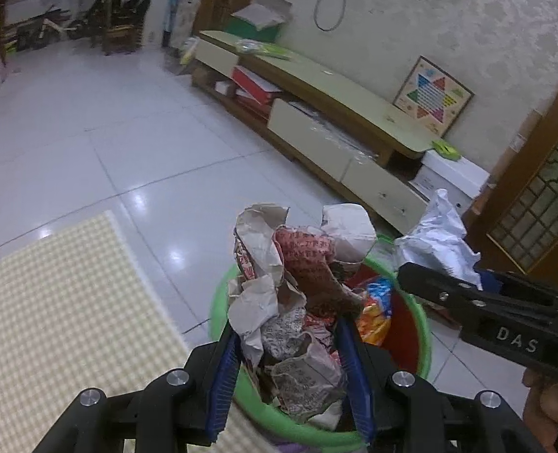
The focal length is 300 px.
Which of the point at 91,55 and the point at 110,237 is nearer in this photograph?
the point at 110,237

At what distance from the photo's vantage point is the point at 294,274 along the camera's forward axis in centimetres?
10.7

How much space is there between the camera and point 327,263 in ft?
0.358

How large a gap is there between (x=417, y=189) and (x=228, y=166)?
75.6 centimetres

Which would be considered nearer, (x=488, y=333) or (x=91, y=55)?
(x=488, y=333)

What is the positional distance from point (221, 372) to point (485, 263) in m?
1.400

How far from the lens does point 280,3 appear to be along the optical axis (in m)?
1.464

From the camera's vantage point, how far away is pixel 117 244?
1.035 ft

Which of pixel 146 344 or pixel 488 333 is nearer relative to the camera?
pixel 488 333

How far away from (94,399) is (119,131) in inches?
58.17

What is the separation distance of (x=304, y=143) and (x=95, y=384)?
3.901ft

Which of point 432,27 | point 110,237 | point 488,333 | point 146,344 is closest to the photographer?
point 488,333

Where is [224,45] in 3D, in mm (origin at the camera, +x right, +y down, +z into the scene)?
(-300, -981, 1397)

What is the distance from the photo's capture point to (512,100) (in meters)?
0.860

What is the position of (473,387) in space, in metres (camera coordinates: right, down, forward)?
(0.658, 0.534, 0.749)

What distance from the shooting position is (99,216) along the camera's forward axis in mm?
335

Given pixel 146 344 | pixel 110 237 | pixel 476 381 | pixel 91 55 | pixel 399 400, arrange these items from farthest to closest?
pixel 91 55 > pixel 476 381 > pixel 110 237 > pixel 146 344 > pixel 399 400

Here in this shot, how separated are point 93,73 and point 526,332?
8.410 ft

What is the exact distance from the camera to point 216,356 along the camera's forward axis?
8.6 cm

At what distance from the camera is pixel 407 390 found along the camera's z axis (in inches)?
2.56

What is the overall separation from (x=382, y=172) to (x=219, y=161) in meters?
0.666

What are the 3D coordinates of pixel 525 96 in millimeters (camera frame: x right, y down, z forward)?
(965, -552, 810)

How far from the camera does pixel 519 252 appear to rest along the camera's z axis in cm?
97.2
